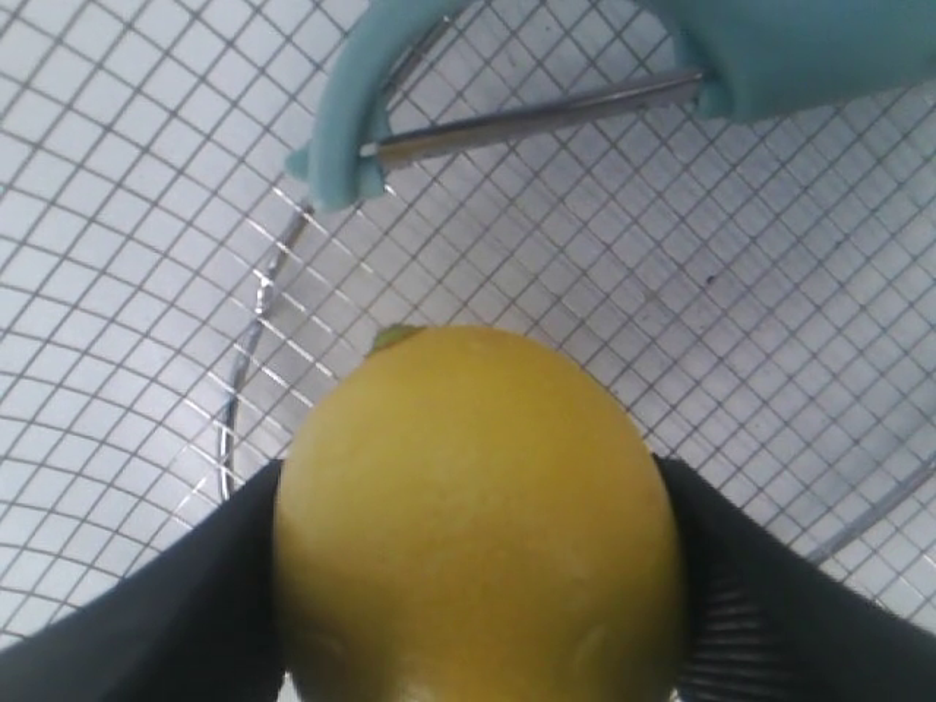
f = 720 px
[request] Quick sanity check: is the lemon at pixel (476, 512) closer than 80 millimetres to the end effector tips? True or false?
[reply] true
